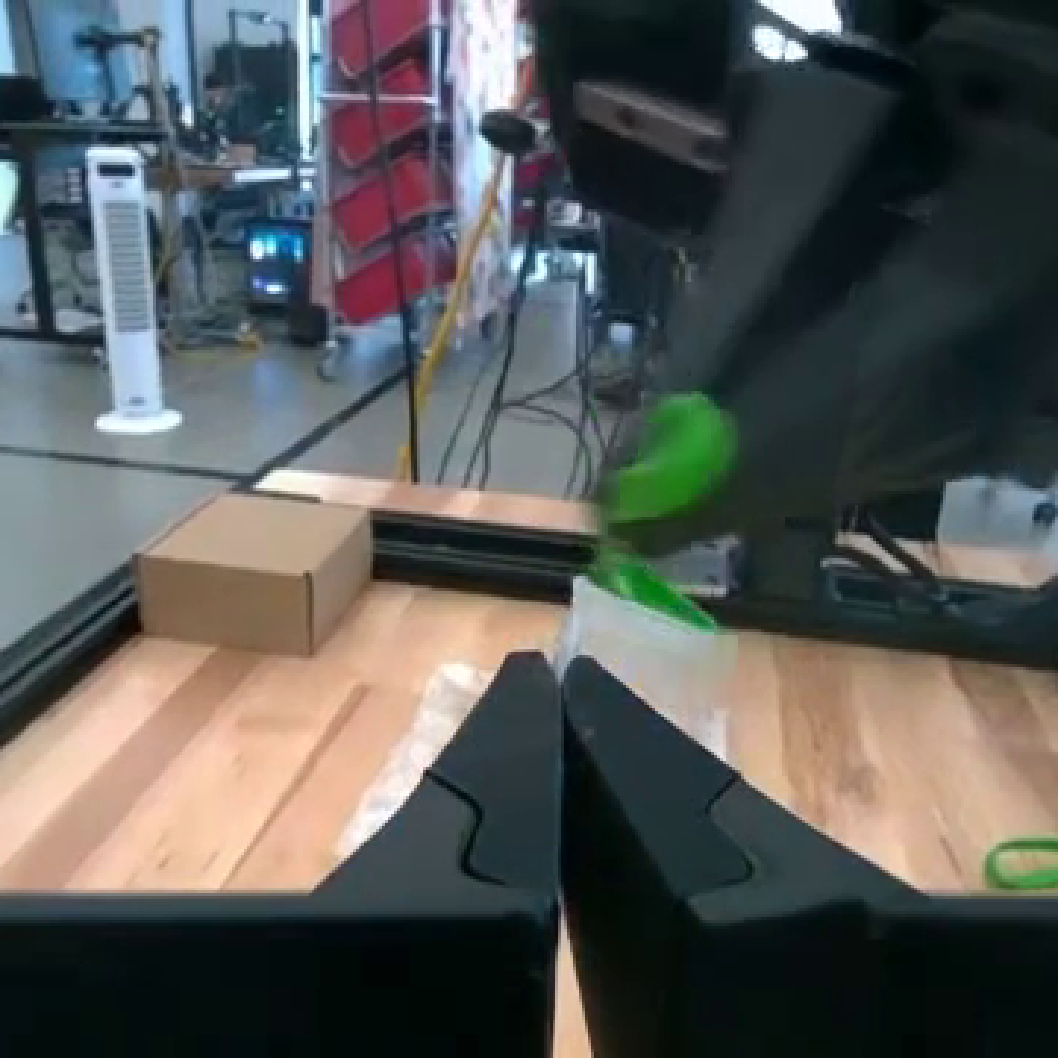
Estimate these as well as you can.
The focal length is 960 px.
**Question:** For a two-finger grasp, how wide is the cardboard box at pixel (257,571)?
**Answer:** 13 centimetres

